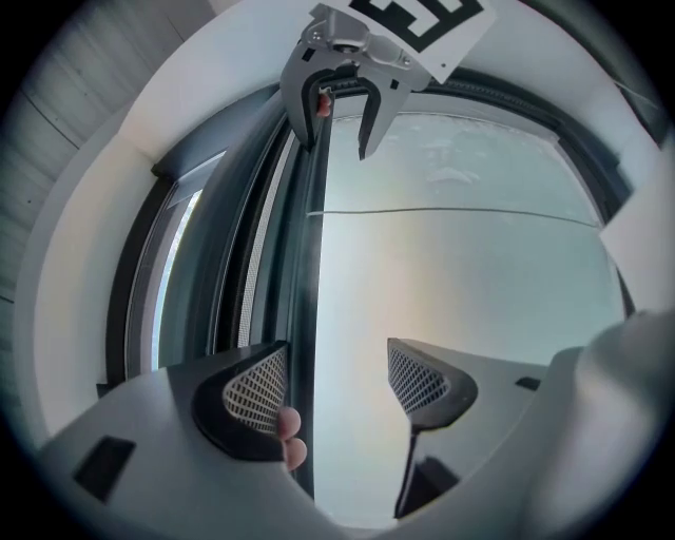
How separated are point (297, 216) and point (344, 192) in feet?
0.452

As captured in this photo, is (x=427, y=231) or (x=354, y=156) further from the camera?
(x=354, y=156)

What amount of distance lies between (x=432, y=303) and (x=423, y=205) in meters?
0.127

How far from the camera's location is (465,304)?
0.463 feet

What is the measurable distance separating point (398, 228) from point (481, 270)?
11.2 centimetres

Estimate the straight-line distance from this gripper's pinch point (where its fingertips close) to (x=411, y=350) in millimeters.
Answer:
51

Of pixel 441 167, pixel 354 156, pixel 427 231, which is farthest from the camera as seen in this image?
pixel 354 156

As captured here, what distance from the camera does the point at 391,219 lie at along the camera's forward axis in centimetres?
19.1

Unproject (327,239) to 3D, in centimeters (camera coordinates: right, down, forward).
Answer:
(-1.3, -3.5, 20.0)

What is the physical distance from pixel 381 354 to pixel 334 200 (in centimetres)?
20.4

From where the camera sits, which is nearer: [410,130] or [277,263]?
[277,263]

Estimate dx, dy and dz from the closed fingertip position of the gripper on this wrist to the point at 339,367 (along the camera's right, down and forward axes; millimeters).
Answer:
(-7, 50, 39)

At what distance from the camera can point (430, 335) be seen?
0.464ft

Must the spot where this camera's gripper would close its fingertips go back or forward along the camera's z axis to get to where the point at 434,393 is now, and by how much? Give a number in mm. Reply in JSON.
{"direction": "back", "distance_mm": 60}

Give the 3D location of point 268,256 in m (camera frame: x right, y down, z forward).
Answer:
(-0.045, -0.007, 0.099)

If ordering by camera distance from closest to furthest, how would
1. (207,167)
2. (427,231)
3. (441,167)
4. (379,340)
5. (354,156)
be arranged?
(379,340) < (427,231) < (441,167) < (354,156) < (207,167)

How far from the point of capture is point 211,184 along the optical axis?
0.111 m

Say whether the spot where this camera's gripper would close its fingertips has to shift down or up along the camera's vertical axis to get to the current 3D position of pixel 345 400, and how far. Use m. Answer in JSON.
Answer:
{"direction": "down", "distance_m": 0.083}

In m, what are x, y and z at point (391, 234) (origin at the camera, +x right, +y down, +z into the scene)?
(0.065, -0.040, 0.184)

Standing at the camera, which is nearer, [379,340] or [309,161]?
[309,161]

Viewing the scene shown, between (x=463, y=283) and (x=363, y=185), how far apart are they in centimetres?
18.6

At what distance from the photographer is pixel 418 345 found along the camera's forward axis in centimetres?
7.4

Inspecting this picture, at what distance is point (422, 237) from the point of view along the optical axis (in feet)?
0.574

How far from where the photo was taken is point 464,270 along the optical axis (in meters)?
0.152

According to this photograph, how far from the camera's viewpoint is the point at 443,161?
206 millimetres

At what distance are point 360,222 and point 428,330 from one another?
0.490ft

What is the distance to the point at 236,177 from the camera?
108 millimetres
